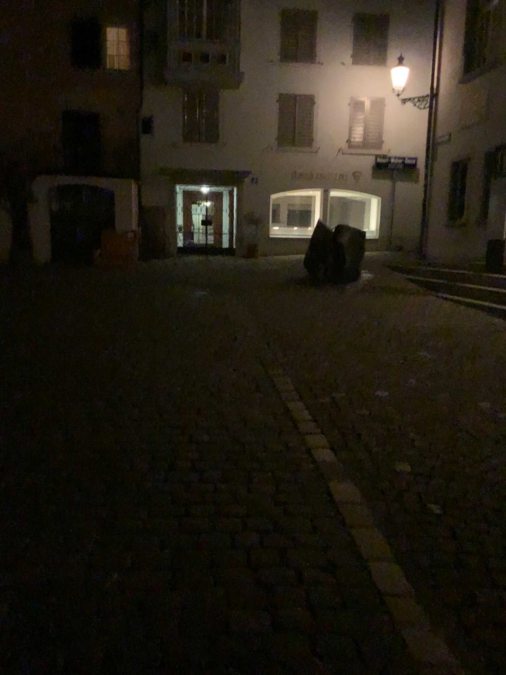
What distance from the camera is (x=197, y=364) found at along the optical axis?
4.94 metres

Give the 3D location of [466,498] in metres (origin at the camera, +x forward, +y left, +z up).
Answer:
(2.75, -1.06, -0.83)

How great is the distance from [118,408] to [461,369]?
9.44 ft

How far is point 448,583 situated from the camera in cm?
213

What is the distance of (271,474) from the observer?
2941mm

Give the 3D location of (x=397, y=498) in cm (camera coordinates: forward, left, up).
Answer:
(276, -72, -83)

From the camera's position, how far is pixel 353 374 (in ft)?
15.2

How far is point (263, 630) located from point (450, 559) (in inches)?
34.9

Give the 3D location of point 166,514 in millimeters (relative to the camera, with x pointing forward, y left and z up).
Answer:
(2508, 386, -827)

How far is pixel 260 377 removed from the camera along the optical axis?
461cm

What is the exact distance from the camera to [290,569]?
85.7 inches

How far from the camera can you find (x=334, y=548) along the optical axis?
233 centimetres

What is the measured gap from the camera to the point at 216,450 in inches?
126

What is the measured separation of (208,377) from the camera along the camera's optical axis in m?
4.58
